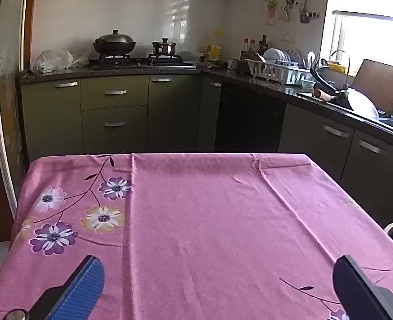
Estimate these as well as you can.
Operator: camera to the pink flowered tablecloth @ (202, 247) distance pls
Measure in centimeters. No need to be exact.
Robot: 36 centimeters
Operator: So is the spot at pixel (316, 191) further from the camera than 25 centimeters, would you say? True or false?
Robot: true
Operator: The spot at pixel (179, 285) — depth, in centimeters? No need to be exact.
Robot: 29 centimeters
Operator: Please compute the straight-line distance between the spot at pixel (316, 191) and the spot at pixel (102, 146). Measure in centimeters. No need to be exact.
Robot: 159 centimeters
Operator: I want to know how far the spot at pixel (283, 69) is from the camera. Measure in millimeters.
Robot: 1551 millimeters
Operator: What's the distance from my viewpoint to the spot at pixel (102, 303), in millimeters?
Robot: 256 millimeters
